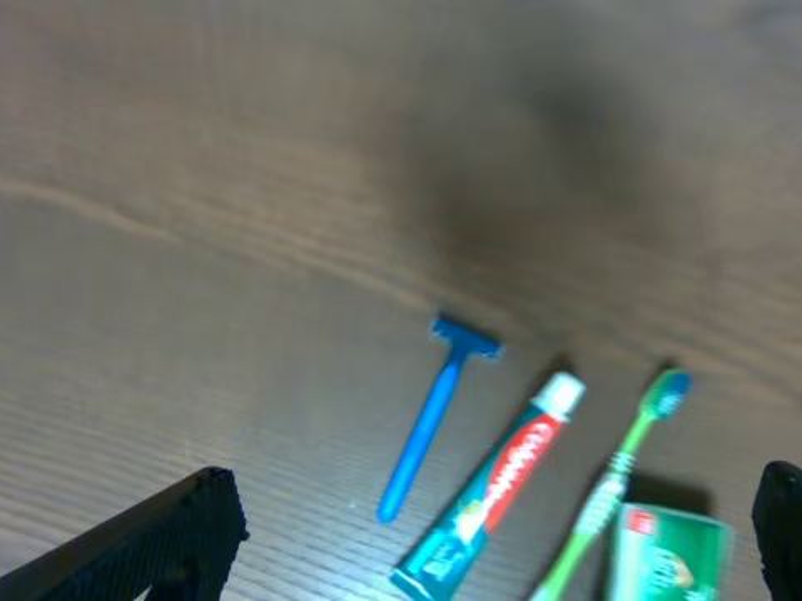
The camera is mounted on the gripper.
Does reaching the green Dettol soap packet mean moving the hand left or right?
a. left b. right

b

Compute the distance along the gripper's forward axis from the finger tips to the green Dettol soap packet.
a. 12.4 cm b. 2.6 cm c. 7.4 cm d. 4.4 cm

a

